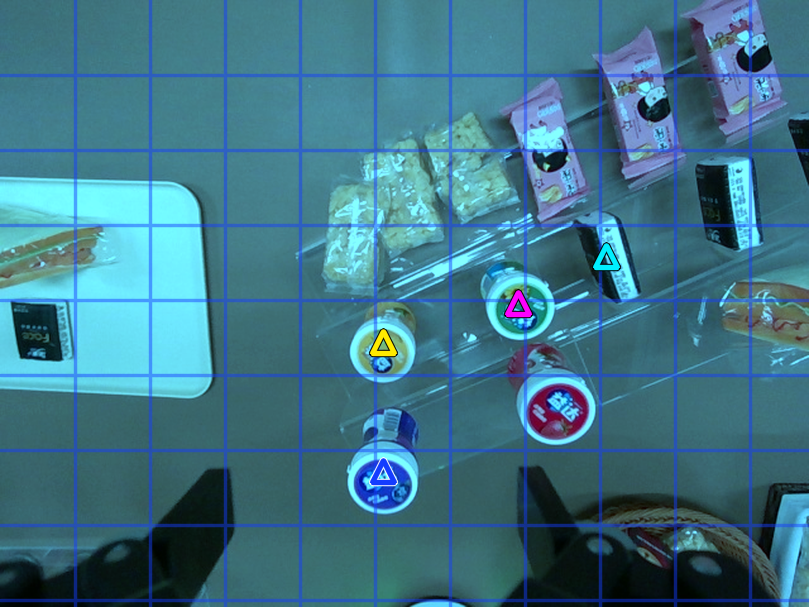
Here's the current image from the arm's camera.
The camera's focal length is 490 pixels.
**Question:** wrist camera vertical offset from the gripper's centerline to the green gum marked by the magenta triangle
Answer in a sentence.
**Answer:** I'd say 2.2 cm up.

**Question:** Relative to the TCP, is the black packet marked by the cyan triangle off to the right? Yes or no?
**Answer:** yes

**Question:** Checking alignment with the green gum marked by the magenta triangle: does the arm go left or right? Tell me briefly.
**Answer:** Easy: right.

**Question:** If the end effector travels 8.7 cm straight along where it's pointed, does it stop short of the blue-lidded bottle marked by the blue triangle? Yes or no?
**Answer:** yes

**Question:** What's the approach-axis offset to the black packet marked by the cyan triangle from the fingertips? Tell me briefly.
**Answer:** The black packet marked by the cyan triangle: 27.1 cm.

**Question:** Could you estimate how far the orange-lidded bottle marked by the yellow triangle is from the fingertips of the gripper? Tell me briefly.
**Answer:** 25.6 cm.

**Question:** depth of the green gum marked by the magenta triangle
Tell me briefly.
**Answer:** About 39.8 cm.

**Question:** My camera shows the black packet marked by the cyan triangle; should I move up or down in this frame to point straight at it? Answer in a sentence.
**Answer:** Camera frame says up.

